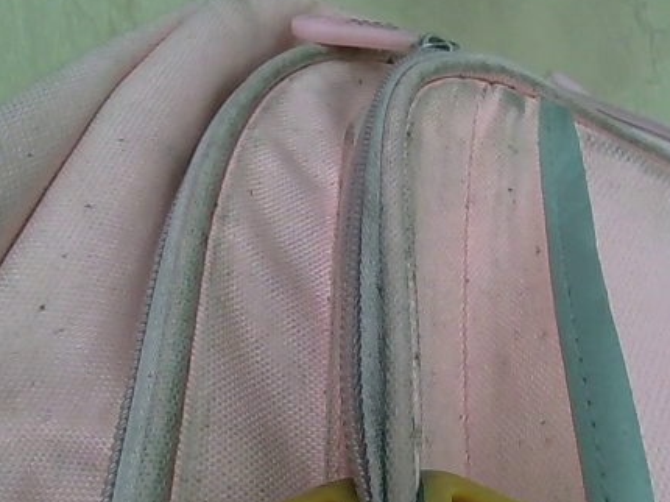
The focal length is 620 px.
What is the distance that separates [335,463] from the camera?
0.10 m

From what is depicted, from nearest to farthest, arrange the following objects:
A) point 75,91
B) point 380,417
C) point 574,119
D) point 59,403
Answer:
point 380,417 < point 59,403 < point 75,91 < point 574,119

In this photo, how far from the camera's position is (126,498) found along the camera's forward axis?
9.0 centimetres

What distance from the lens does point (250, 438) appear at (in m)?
0.10

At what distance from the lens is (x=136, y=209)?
125mm

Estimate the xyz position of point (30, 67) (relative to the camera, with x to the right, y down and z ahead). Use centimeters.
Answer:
(-8.9, -5.3, 19.1)

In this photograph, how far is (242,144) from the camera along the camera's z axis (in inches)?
5.02

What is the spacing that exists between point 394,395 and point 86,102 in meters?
0.09

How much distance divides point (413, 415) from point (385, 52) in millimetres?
97

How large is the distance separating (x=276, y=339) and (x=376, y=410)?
29 mm

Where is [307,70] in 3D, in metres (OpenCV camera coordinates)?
(-0.006, -0.041, 0.144)

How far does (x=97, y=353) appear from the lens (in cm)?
11.4

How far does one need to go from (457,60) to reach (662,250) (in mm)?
76

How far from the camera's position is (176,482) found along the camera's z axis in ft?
0.31

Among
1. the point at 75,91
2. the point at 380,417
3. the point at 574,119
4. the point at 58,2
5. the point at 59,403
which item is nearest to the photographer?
the point at 380,417

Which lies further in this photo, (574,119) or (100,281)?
(574,119)

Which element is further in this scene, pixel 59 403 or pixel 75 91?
pixel 75 91

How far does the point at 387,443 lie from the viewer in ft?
0.28

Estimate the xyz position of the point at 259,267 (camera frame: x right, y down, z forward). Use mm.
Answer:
(-14, 3, 117)

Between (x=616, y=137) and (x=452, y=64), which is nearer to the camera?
(x=452, y=64)

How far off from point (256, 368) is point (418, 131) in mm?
61

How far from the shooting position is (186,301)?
107mm

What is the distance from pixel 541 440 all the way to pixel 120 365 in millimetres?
83
